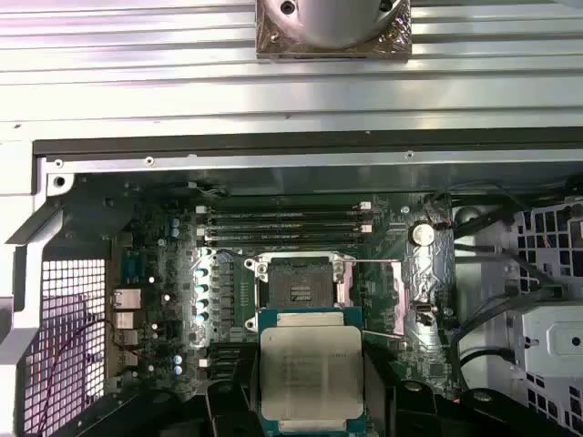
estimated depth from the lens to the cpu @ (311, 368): 15.1cm
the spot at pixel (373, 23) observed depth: 34.4cm
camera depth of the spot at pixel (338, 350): 15.1cm
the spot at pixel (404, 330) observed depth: 32.8cm
